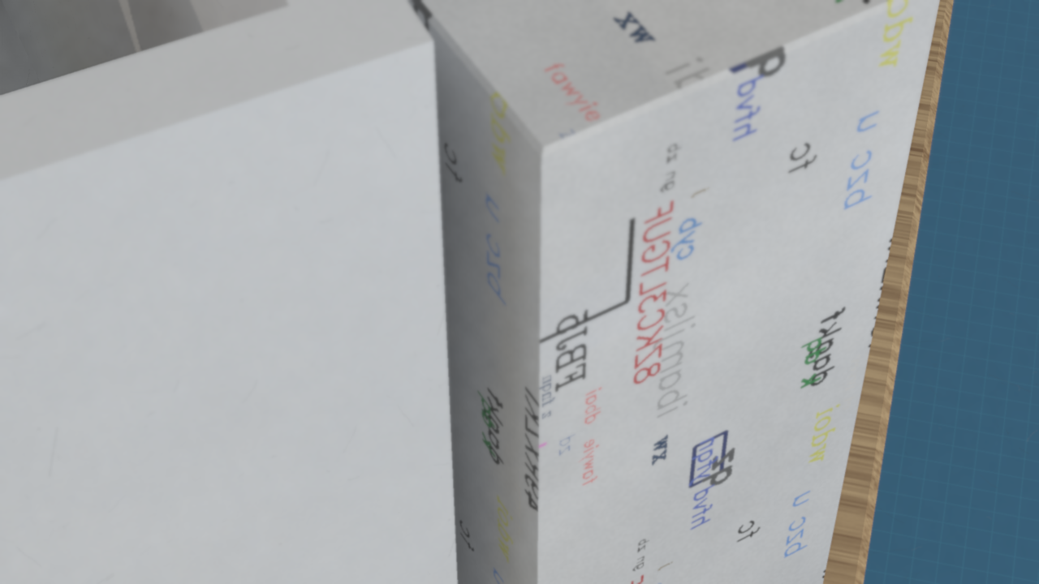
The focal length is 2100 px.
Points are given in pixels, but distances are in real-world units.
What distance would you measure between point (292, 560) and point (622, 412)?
0.057m

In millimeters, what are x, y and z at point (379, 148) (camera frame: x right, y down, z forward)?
(-18, -19, 273)

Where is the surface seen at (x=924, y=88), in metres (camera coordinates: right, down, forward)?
(0.110, -0.055, 0.573)

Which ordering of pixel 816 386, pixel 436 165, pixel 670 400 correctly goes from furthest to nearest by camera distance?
1. pixel 816 386
2. pixel 670 400
3. pixel 436 165

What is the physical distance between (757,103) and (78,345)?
0.324ft

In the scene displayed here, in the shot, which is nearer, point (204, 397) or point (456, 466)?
point (204, 397)

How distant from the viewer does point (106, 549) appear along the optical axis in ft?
1.012

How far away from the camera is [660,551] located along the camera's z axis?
370 millimetres

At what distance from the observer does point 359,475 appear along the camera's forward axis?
1.063 feet

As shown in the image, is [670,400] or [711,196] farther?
[670,400]

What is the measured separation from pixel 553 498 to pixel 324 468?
41 mm

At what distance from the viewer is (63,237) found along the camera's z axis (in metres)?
0.259

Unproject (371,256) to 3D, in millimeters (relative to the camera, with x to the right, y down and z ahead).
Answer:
(-20, -5, 288)

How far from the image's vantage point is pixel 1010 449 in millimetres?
1283

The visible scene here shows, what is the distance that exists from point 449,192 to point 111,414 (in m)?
0.062

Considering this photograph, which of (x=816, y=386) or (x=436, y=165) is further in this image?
(x=816, y=386)

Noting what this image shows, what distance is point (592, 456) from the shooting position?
13.20 inches

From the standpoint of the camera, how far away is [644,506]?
35.6cm

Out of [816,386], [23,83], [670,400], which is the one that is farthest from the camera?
[23,83]

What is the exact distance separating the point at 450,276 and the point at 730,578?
0.098 m

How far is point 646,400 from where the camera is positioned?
1.090 ft

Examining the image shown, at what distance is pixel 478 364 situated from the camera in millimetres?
335

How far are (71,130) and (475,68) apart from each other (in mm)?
59
